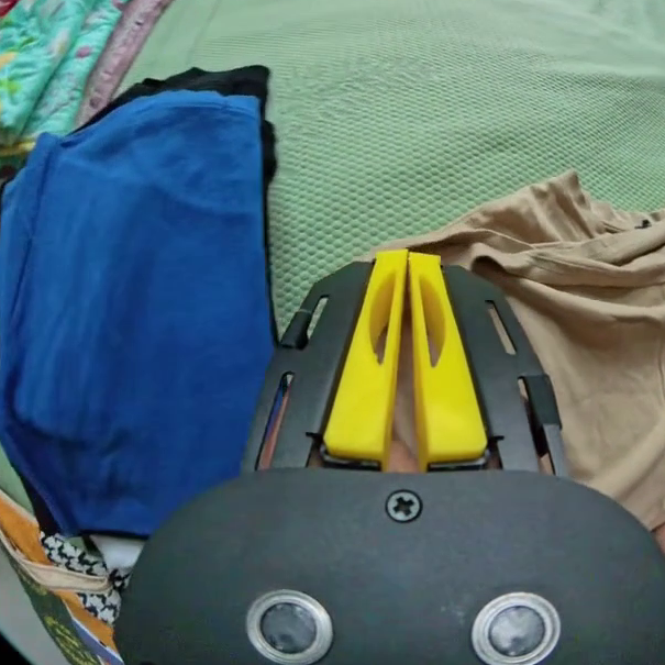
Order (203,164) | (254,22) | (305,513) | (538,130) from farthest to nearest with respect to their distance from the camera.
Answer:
(254,22), (538,130), (203,164), (305,513)

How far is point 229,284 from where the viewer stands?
0.578ft

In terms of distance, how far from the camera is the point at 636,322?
0.178 metres

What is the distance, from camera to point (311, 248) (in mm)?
230

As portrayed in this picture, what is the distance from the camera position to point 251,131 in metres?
0.173

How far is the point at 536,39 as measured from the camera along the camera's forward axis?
0.683 ft

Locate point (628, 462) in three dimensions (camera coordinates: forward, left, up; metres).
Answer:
(0.179, -0.247, -0.135)

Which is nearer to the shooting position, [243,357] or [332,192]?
[243,357]

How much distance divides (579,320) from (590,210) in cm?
10.5

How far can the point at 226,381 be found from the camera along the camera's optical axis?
0.180 metres

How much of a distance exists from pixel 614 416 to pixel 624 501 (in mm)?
95

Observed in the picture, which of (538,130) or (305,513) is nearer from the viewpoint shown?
(305,513)

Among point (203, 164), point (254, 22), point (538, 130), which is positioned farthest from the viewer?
point (254, 22)

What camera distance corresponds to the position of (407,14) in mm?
244

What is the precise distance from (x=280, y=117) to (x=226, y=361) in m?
0.232

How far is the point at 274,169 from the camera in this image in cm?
19.8

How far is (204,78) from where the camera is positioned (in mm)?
200

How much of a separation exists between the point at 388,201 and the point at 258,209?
0.103 meters

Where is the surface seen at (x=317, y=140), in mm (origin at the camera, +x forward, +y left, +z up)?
(239, 21, 166)

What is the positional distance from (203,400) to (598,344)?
0.944ft

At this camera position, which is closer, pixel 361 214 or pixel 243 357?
pixel 243 357

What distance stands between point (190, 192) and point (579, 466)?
35.2 cm

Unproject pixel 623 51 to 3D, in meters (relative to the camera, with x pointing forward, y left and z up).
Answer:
(0.178, -0.417, 0.415)
